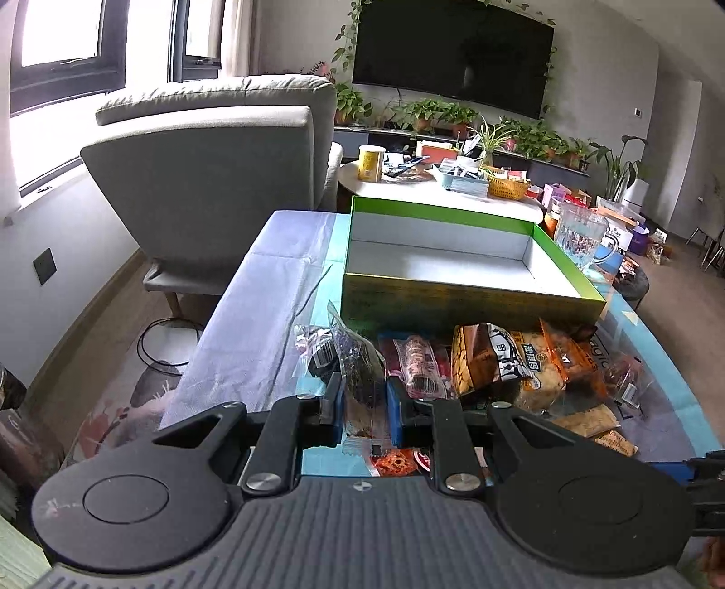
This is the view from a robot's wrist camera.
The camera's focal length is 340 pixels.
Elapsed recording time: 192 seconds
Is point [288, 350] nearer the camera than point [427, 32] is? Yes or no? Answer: yes
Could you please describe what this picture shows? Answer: A black gripper reaches over a cloth-covered table with packaged snacks and an open green-rimmed box, in a living room with a grey armchair, potted plants and a large dark screen on the wall.
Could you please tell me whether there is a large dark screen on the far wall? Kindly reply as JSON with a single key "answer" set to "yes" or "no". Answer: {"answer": "yes"}
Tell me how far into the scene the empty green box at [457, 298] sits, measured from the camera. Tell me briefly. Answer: Roughly 292 mm from the viewpoint.
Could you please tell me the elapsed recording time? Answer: 192 seconds
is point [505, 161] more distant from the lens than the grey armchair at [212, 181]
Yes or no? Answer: yes
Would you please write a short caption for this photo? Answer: A robot gripper holds a clear plastic packet over a table of wrapped snacks beside an open box.
